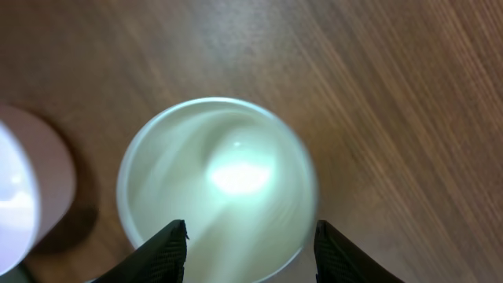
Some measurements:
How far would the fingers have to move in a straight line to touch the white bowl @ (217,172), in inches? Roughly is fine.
3
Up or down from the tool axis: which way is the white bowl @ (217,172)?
down
